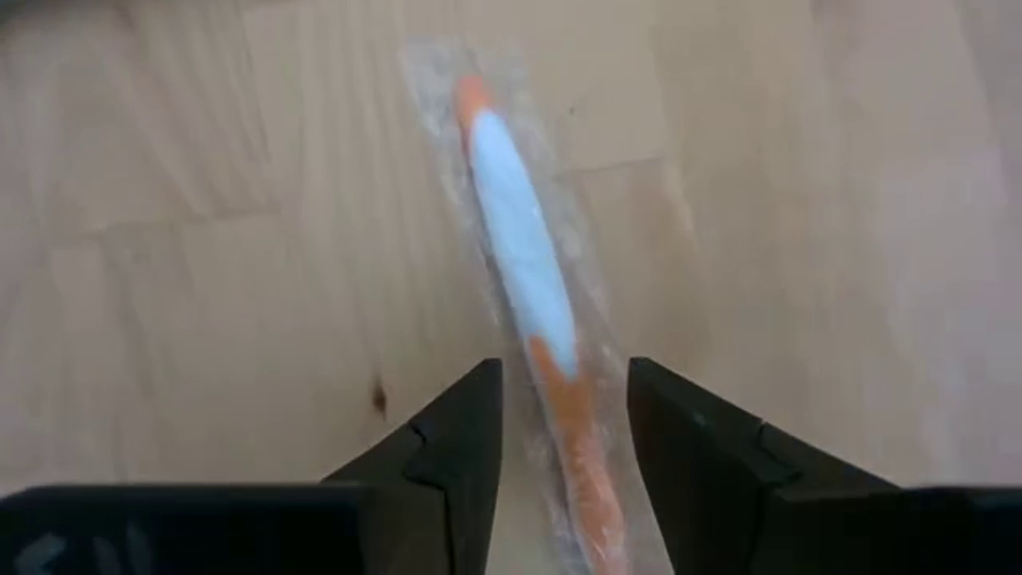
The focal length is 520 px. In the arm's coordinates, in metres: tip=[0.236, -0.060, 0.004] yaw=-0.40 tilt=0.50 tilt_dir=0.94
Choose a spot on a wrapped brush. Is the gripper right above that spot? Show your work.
Wrapped brush: pixel (519, 272)
Spot straight below the gripper: (556, 376)
Gap right in the image ≈ -0.009 m
Gap up in the image ≈ 0.022 m
Image right, in the arm's axes = (cos(yaw), sin(yaw)) = (cos(-0.40), sin(-0.40)) = (0.921, -0.389)
Image up, in the arm's axes = (-sin(yaw), cos(yaw)) = (0.389, 0.921)
Move = gap right · image right + gap up · image up = -0.009 · (0.921, -0.389) + 0.022 · (0.389, 0.921) = (0.000, 0.024) m
Goal = tip + move = (0.236, -0.060) + (0.000, 0.024) = (0.236, -0.036) m
Distance to move = √(0.000² + 0.024²) = 0.024 m
Lined up (within 0.02 m)? 0.024 ≥ 0.02, so no
